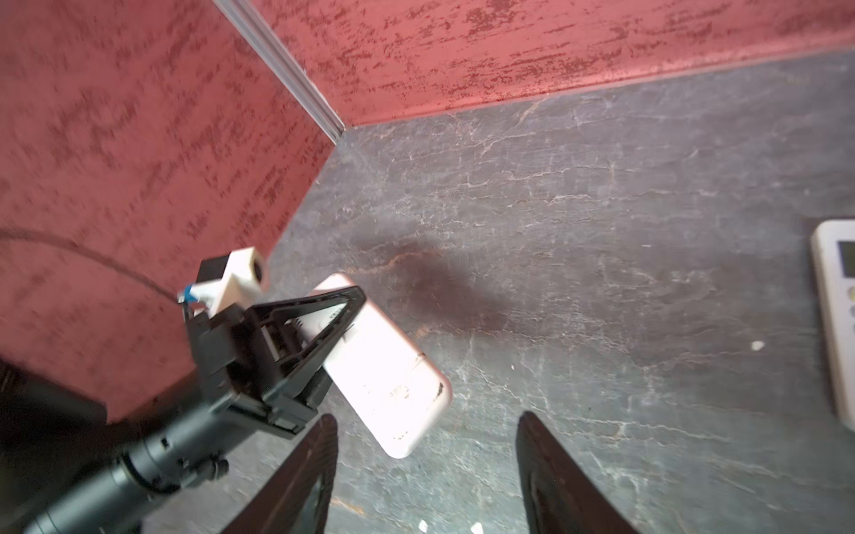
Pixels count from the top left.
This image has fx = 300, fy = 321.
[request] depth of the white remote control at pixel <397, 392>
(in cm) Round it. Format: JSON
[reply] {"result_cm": 19}
